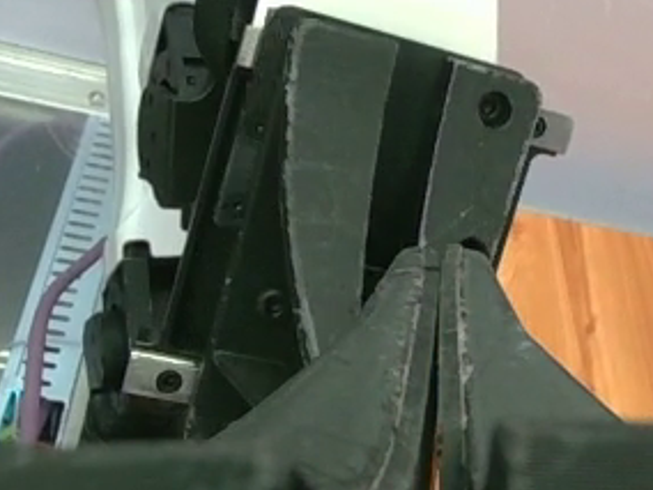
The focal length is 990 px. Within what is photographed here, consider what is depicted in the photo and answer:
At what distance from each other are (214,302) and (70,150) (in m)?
0.52

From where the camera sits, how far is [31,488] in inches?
1.41

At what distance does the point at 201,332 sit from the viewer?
0.759 feet

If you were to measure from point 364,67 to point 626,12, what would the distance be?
579 millimetres

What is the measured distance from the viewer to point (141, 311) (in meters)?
0.45

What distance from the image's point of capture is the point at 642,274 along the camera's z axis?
786 millimetres

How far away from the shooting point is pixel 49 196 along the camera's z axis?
689 millimetres

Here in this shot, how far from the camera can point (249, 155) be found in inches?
8.42

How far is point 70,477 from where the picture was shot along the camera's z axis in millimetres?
36

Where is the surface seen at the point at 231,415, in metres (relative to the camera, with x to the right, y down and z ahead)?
(-0.019, 0.036, 0.217)

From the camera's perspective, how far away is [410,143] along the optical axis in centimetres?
20.5

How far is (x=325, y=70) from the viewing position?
0.655 ft

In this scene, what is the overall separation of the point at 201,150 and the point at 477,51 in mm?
139

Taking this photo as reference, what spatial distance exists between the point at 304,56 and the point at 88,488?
0.559 ft

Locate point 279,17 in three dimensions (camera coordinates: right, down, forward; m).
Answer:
(-0.009, -0.048, 0.205)

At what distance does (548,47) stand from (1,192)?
1.337 ft

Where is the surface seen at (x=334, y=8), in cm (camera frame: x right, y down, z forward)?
(0.2, -5.2, 21.4)
